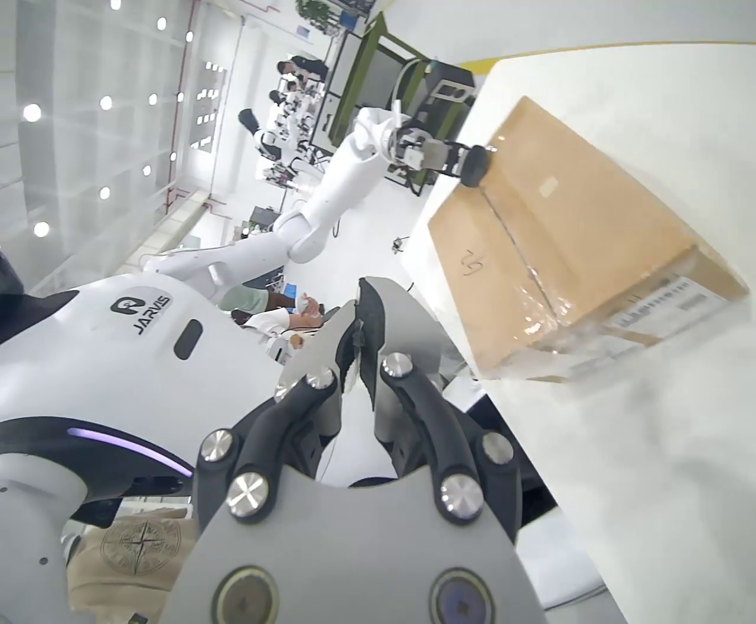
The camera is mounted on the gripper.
> Could you tell me the width of the box (cm)? Number only.
24.7
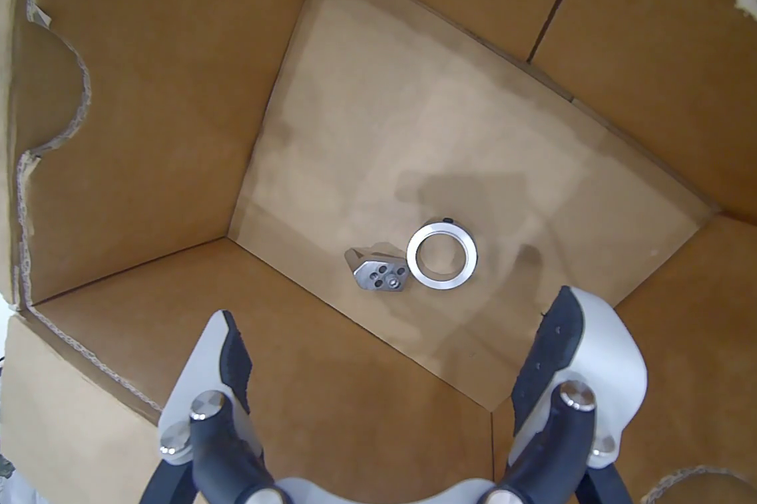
> Could you tell me the width of the small grey metal block (cm)? Number only.
2.9
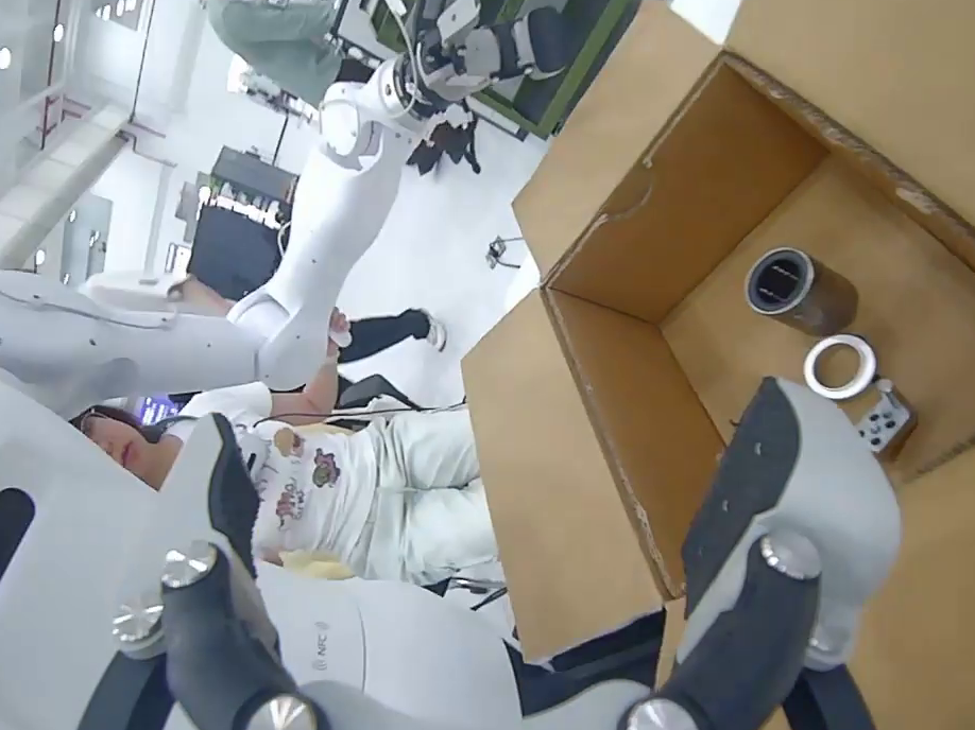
> Could you tell me the width of the cylinder (cm)? Number only.
4.9
